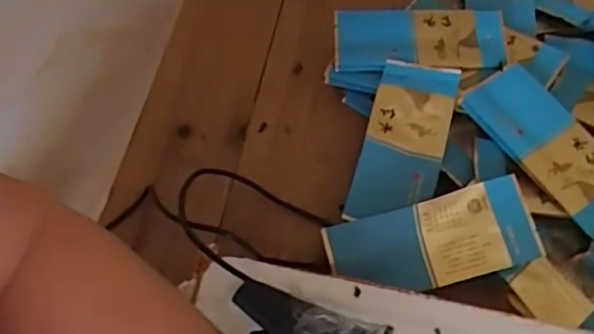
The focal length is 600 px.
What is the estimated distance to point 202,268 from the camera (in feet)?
1.157

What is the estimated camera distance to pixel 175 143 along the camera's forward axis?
0.450m

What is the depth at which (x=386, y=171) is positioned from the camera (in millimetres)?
416

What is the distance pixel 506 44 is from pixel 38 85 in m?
1.127

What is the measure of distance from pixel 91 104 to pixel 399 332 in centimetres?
110.9

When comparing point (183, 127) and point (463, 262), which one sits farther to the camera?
point (183, 127)

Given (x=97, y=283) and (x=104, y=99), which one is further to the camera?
(x=104, y=99)

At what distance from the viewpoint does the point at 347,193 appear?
42.0 centimetres

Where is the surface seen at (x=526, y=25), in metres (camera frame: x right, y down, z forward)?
(0.190, -0.118, 0.500)

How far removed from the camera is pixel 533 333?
33.4cm

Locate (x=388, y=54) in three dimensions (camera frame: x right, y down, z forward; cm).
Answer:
(6.9, -8.5, 45.7)

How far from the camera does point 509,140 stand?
408 millimetres

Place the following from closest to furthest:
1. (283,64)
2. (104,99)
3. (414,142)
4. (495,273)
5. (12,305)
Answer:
(12,305)
(495,273)
(414,142)
(283,64)
(104,99)

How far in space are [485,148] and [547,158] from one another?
0.040m

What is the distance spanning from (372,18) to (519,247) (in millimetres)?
207

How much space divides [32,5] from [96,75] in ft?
1.928

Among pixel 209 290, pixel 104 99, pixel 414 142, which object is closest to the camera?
pixel 209 290

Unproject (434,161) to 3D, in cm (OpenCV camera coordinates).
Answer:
(9.6, -0.3, 41.7)

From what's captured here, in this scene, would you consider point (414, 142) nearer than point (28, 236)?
No

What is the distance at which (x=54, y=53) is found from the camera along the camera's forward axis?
4.186 ft

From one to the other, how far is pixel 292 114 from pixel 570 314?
0.236 metres

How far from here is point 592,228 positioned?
383 mm

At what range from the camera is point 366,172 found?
416 mm
